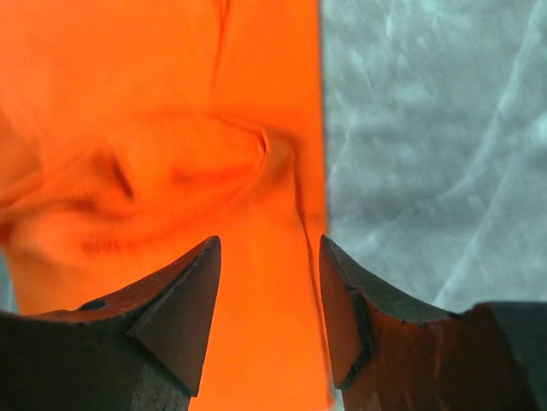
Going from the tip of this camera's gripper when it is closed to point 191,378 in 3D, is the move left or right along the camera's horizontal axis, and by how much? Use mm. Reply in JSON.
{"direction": "left", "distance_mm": 22}

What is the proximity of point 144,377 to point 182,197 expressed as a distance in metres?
0.153

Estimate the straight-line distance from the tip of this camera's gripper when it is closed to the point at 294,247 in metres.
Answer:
0.072

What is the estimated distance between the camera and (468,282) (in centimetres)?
21.5

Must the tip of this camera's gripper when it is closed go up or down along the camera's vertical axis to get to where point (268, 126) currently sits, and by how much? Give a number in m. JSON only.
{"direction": "up", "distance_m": 0.065}

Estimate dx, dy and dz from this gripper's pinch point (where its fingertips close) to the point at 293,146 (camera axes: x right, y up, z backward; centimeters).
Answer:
(1.3, 5.3, -5.6)

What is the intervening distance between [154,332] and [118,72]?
18.8 cm

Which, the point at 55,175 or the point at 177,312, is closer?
the point at 177,312

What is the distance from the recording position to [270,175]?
208 millimetres

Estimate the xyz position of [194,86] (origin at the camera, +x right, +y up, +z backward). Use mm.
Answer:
(-52, 71, -204)

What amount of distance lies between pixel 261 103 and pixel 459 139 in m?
0.119

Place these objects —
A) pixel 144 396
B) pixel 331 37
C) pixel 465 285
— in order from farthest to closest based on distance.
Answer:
1. pixel 465 285
2. pixel 331 37
3. pixel 144 396

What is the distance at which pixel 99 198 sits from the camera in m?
0.218

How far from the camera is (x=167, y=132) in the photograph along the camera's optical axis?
0.206 m

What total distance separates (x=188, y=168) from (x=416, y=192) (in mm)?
141

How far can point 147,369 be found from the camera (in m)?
0.071

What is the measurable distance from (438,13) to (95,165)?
225 millimetres

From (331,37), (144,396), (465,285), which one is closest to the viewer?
(144,396)

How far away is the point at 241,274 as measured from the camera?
0.737 ft

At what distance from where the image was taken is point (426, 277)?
0.218 metres

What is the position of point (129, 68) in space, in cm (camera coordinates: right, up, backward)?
(-9.3, 8.3, -20.7)

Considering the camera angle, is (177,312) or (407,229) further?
(407,229)

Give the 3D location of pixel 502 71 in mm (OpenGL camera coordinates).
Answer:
(126, 75, -188)

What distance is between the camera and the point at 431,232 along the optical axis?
21.1 centimetres

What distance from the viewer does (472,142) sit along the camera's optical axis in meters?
0.197

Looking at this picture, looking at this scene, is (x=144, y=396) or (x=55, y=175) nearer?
(x=144, y=396)

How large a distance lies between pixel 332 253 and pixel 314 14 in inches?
5.75
